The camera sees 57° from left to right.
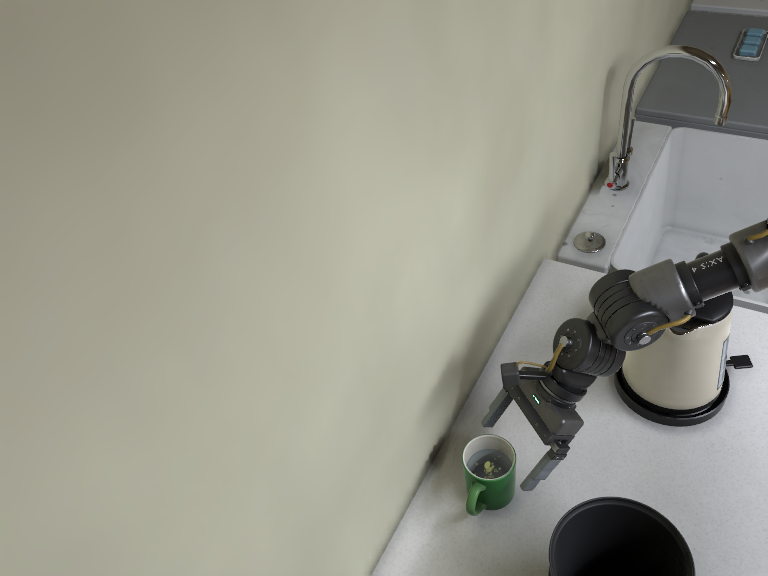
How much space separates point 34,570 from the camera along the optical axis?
1.545ft

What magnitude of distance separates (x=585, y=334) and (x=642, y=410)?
314 mm

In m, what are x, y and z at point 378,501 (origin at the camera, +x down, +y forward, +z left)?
(0.300, 0.995, 0.008)

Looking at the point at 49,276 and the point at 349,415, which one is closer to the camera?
the point at 49,276

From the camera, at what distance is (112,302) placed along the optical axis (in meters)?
0.469

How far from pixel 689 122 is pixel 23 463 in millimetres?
1833

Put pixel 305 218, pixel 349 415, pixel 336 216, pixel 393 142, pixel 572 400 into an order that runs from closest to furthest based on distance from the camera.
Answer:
pixel 305 218
pixel 336 216
pixel 393 142
pixel 349 415
pixel 572 400

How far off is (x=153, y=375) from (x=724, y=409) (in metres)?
0.974

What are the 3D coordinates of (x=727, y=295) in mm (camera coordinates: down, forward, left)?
(11, 1040, -505)

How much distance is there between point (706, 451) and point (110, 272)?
97.9 cm

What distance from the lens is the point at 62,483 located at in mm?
472

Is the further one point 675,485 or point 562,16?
point 562,16

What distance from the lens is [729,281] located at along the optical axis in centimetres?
85.2

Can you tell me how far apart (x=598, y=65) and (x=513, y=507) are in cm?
90.1

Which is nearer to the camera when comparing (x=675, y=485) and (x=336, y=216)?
(x=336, y=216)

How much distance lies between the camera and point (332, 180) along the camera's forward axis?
2.196 feet

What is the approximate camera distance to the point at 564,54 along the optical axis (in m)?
1.218

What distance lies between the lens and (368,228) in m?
0.757

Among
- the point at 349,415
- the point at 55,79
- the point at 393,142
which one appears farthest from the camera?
the point at 349,415

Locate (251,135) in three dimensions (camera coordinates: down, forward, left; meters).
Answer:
(-0.118, 0.549, 0.103)

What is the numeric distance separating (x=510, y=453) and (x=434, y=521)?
160mm

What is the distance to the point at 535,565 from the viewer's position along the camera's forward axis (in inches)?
40.18

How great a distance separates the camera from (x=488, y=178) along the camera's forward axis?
1.045 m
